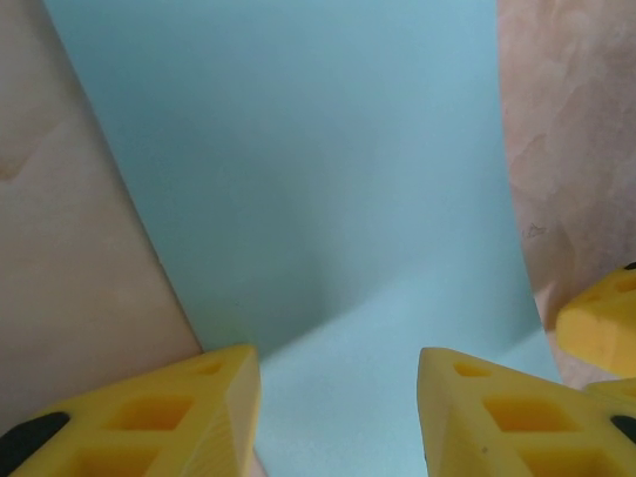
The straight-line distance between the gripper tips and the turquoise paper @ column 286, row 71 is 59 millimetres.
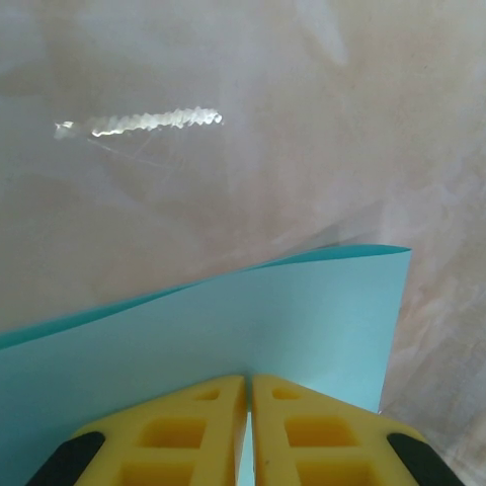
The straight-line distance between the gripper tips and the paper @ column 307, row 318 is 23 millimetres.
